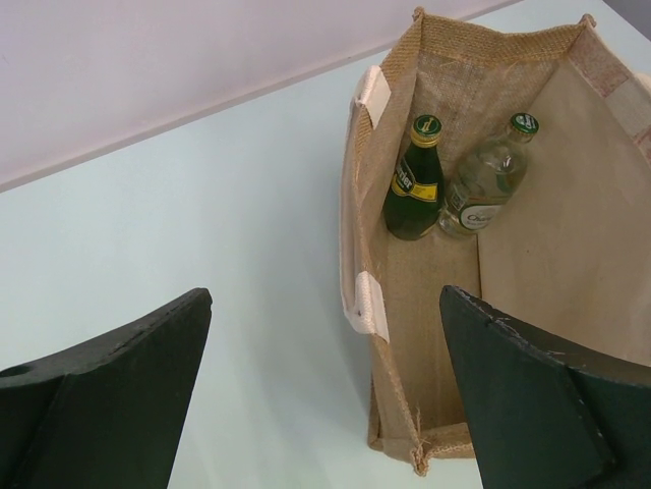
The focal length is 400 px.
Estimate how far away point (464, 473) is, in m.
0.404
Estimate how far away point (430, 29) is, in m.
0.320
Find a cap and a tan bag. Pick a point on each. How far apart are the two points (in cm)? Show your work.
Cap: pixel (425, 129), depth ≈ 35.5 cm
Tan bag: pixel (561, 260), depth ≈ 37.3 cm
Offset across the image ≈ 17.8 cm
Depth offset = 37.3 − 35.5 = 1.8 cm
Straight-line distance = √(offset across the image² + depth offset²) = √(17.8² + 1.8²) = 17.9 cm
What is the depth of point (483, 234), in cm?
49.6
